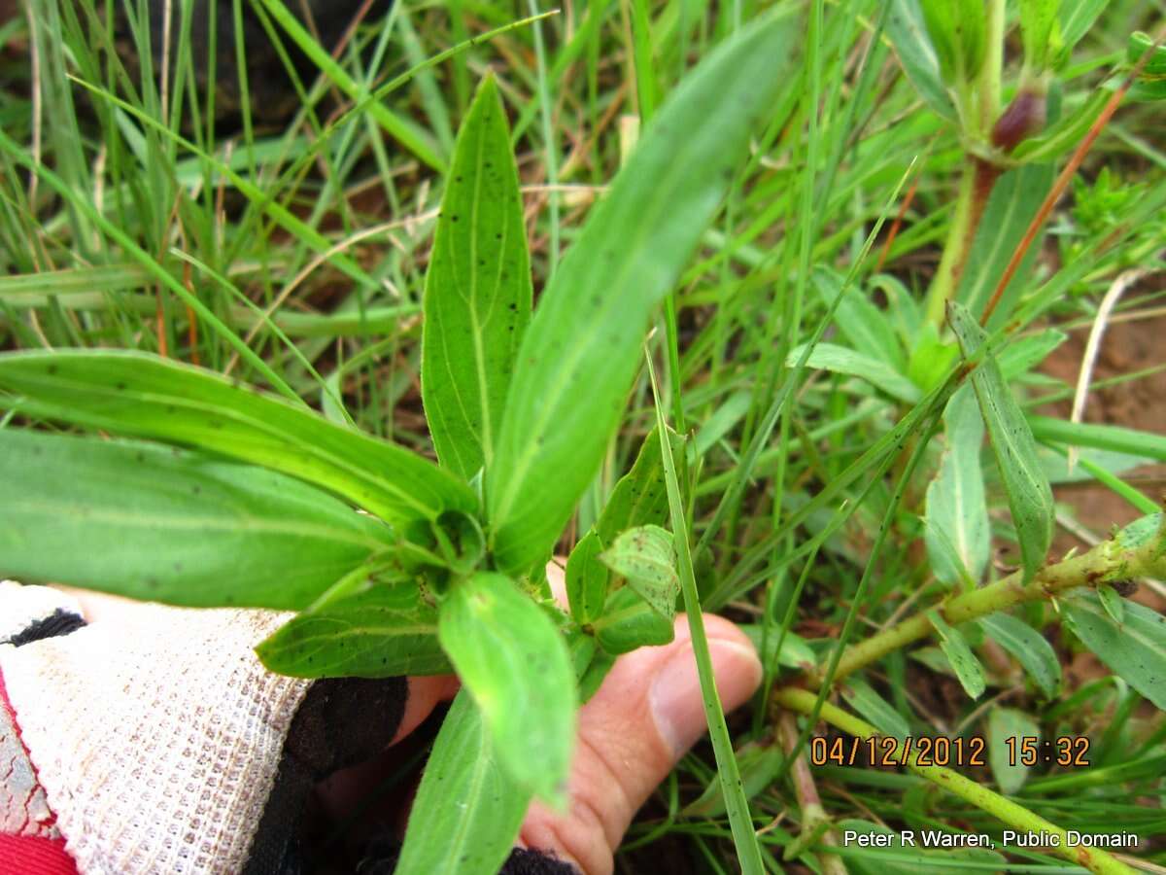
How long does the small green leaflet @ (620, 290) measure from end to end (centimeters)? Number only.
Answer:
7.0
